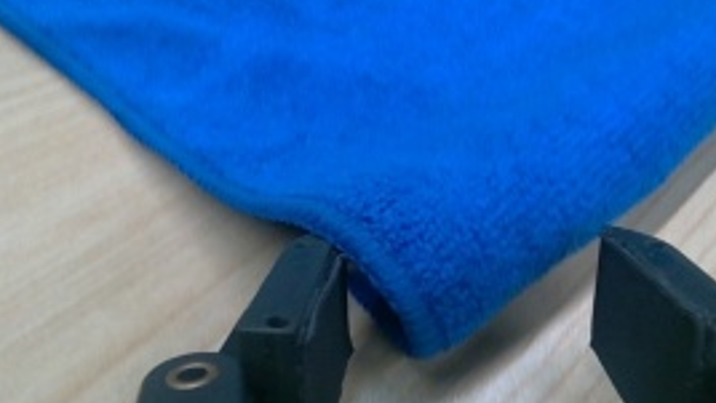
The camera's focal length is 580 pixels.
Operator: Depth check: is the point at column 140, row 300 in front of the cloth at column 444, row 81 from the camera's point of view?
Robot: Yes
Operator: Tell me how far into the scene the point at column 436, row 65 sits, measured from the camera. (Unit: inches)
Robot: Approximately 6 in
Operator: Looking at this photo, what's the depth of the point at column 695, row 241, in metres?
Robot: Approximately 0.13 m
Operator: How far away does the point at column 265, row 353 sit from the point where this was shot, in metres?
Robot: Approximately 0.07 m
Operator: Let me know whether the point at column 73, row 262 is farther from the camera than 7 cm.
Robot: Yes
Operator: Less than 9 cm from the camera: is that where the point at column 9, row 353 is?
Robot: No
